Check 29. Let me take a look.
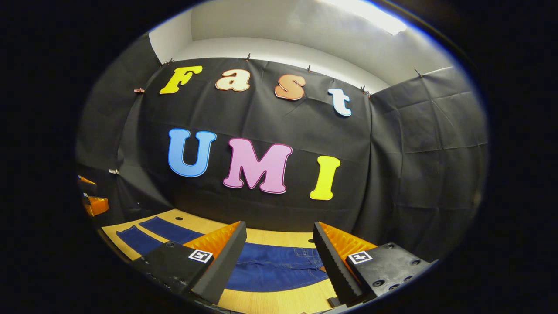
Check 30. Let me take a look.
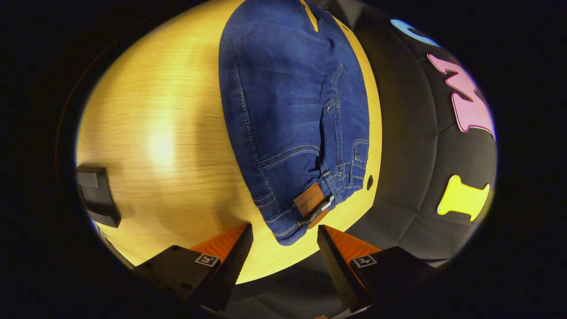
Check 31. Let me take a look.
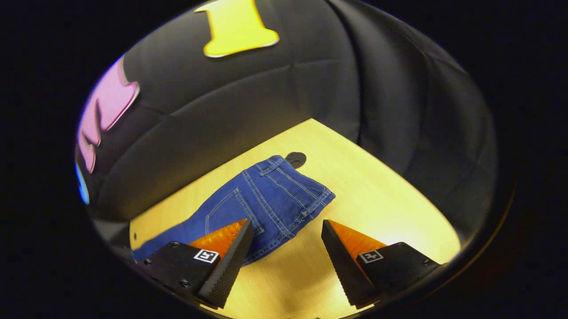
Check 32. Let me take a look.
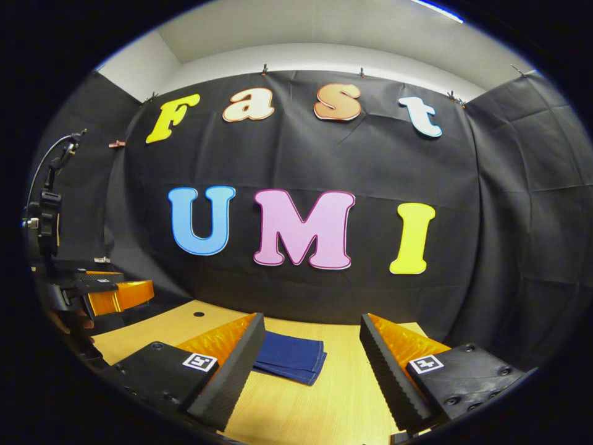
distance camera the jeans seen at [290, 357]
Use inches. Depth: 20.8 inches.
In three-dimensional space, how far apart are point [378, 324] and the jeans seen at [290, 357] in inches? I get 24.0 inches.
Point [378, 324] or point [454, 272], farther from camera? I'd go with point [454, 272].
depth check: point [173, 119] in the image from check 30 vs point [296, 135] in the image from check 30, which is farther That's point [296, 135] in the image from check 30.
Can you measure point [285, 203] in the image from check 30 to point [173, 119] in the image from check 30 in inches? Straight line: 5.7 inches.
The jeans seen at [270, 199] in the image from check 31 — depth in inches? 8.5 inches, roughly.
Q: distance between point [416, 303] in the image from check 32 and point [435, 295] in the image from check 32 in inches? Estimated: 3.9 inches.
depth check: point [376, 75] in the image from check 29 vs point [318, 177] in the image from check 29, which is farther I think point [376, 75] in the image from check 29.
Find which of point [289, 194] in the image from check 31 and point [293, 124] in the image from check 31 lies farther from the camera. Point [293, 124] in the image from check 31.
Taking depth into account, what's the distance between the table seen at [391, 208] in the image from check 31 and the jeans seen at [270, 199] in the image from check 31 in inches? Roughly 8.1 inches.
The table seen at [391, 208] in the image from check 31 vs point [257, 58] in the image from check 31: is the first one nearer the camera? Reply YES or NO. YES.
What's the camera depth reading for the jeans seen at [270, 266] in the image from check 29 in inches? Roughly 15.7 inches from the viewpoint.
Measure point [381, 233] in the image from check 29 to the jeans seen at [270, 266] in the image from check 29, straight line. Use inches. Just about 29.4 inches.
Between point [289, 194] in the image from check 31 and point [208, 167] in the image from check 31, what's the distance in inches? ~11.4 inches
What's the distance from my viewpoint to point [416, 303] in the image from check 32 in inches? It's 26.2 inches away.
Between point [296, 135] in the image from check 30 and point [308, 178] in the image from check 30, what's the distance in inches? Roughly 2.4 inches in a straight line.
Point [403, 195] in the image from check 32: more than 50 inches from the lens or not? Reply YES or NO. NO.
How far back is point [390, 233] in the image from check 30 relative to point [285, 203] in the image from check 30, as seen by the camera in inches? It's 9.7 inches deeper.
